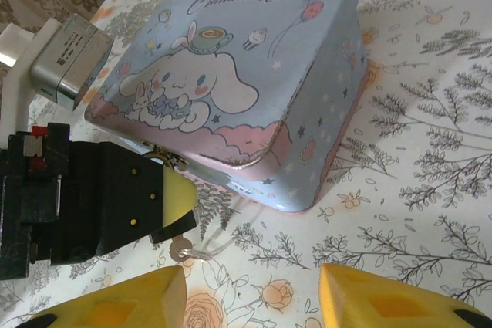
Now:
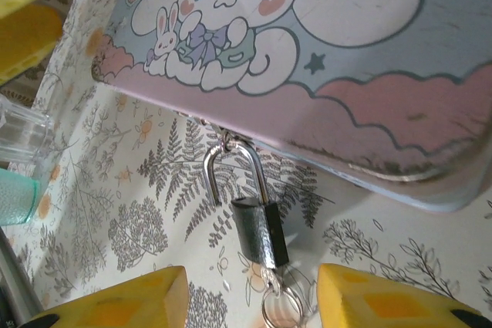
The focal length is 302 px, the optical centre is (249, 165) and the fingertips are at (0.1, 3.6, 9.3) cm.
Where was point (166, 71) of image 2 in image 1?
[139, 118]
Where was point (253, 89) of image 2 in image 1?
[186, 130]
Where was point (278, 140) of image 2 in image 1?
[194, 153]
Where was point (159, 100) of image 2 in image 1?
[133, 134]
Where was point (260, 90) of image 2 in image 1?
[189, 130]
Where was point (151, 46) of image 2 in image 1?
[131, 103]
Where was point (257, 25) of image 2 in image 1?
[193, 99]
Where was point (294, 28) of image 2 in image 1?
[209, 102]
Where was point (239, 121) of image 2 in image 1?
[177, 145]
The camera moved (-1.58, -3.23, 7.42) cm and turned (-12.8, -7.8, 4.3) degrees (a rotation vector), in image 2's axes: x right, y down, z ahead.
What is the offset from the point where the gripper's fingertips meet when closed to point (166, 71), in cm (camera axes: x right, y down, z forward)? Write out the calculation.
Match in image 1: (139, 118)
Lens distortion: small
Corrected for the turn = (139, 118) rotated by (12.8, 7.8, -4.3) degrees = (173, 56)
Shift in y = 56 − 71 = -15 px
Pixels from centre = 56 − 165 = -109 px
Depth = (focal length × move down − pixels from centre × move ahead) ÷ shift = (302 × (-3.23) − (-109) × 7.42) ÷ (-15) = (-975.46 − (-808.78)) ÷ (-15) = -166.68 ÷ (-15) = 11.1 cm
Right of the camera = (x − centre x) × depth ÷ focal length = (166 − 249) × 11.1 ÷ 302 = -3.1 cm
Down from the camera = (y − centre y) × depth ÷ focal length = (71 − 165) × 11.1 ÷ 302 = -3.5 cm
From the fingertips = (right, down, depth) − fingertips = (-3.1, -3.5, 11.1) − (0.1, 3.6, 9.3) = (-3.2, -7.1, 1.8) cm
Would the fingertips close on that exact spot? no
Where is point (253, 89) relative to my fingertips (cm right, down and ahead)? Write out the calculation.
Match in image 1: (186, 130)
Lens distortion: small
Corrected for the turn = (186, 130) rotated by (12.8, 7.8, -4.3) degrees = (221, 64)
Shift in x = 221 − 253 = -32 px
Pixels from centre = 221 − 249 = -28 px
Depth = (focal length × move right − pixels from centre × move ahead) ÷ shift = (302 × (-1.58) − (-28) × 7.42) ÷ (-32) = (-477.16 − (-207.76)) ÷ (-32) = -269.4 ÷ (-32) = 8.4 cm
Right of the camera = (x − centre x) × depth ÷ focal length = (253 − 249) × 8.4 ÷ 302 = 0.1 cm
Down from the camera = (y − centre y) × depth ÷ focal length = (89 − 165) × 8.4 ÷ 302 = -2.1 cm
From the fingertips = (right, down, depth) − fingertips = (0.1, -2.1, 8.4) − (0.1, 3.6, 9.3) = (0.0, -5.7, -0.9) cm
Would the fingertips close on that exact spot? no
